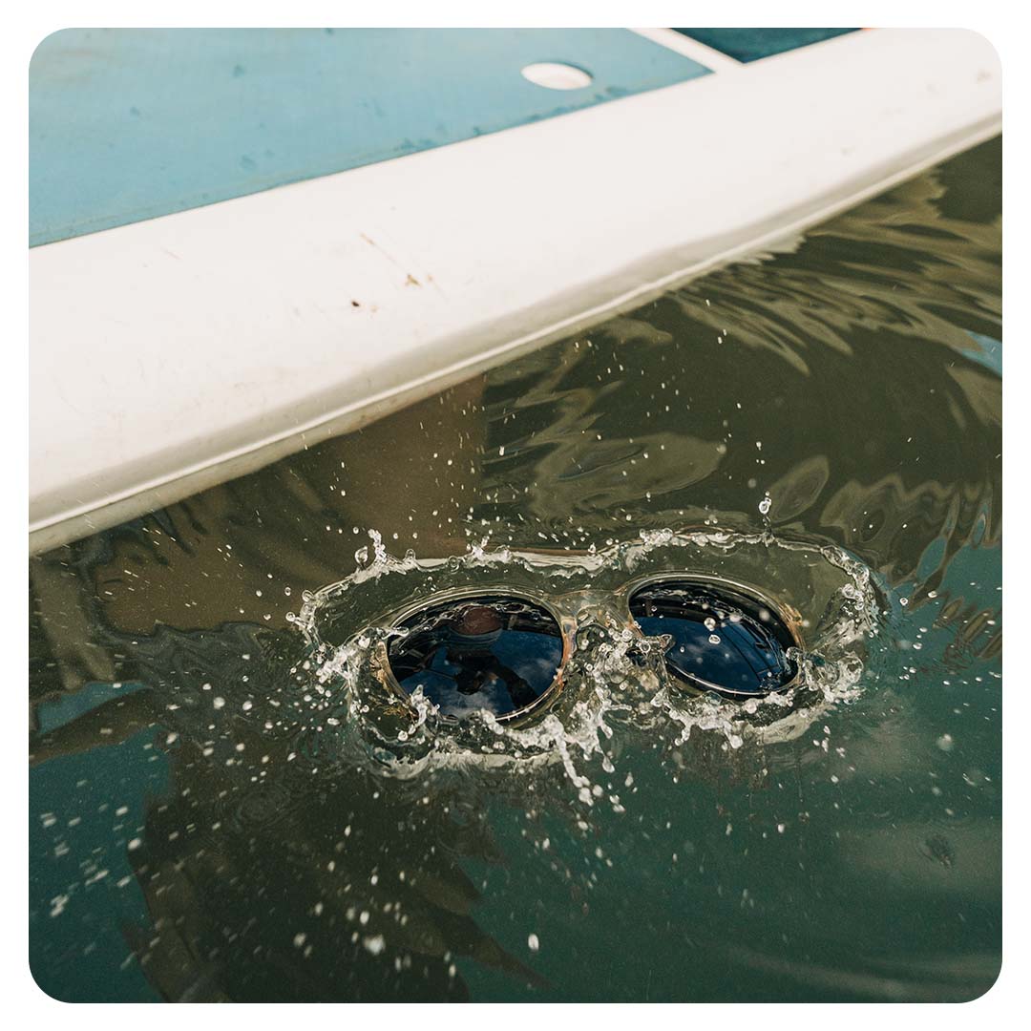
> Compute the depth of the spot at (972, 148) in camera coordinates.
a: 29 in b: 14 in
a
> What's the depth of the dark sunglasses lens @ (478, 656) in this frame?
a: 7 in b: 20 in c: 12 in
b
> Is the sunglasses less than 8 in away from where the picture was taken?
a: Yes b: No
b
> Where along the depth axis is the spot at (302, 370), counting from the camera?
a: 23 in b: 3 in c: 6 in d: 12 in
a
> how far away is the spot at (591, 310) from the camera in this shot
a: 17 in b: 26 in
b
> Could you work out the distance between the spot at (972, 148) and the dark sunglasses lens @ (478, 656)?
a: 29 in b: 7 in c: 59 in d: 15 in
d
